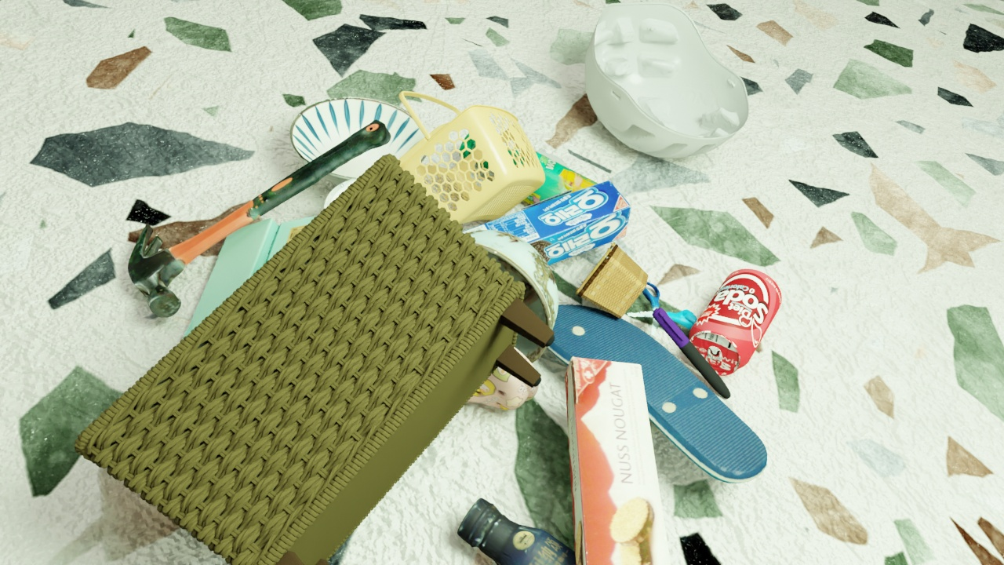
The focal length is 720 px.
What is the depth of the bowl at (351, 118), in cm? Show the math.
Edges: (291, 136), (423, 136)
Actual span ≈ 17.5 cm
Span in the image = 423 − 291 = 132 px
Distance from the camera = focal length × actual span / span in the image = 720 × 17.5 / 132 = 95.5 cm
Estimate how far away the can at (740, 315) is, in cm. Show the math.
Edges: (771, 277), (710, 364)
Actual span ≈ 12.9 cm
Span in the image = √((771 − 710)² + (364 − 277)²) = 106 px
Distance from the camera = focal length × actual span / span in the image = 720 × 12.9 / 106 = 87.6 cm
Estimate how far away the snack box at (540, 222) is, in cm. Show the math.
Edges: (468, 232), (607, 181)
Actual span ≈ 18.3 cm
Span in the image = √((607 − 468)² + (232 − 181)²) = 148 px
Distance from the camera = focal length × actual span / span in the image = 720 × 18.3 / 148 = 89.0 cm
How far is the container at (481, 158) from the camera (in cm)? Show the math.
Edges: (399, 160), (538, 160)
Actual span ≈ 17.3 cm
Span in the image = 538 − 399 = 139 px
Distance from the camera = focal length × actual span / span in the image = 720 × 17.3 / 139 = 89.6 cm
